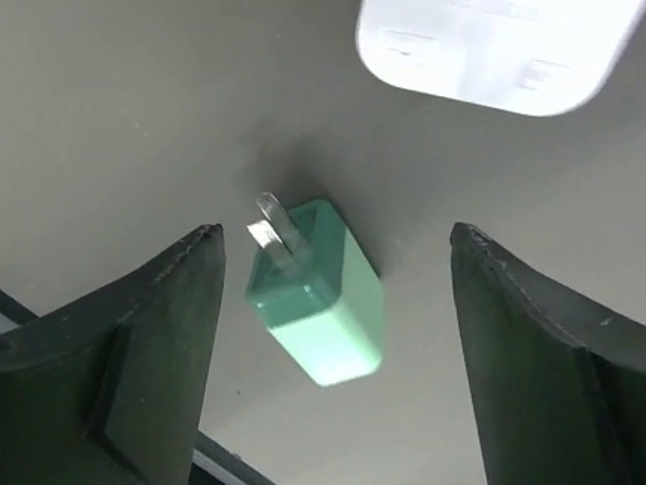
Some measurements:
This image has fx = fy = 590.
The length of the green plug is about 2.6 in.
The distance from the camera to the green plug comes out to 6.6 in.
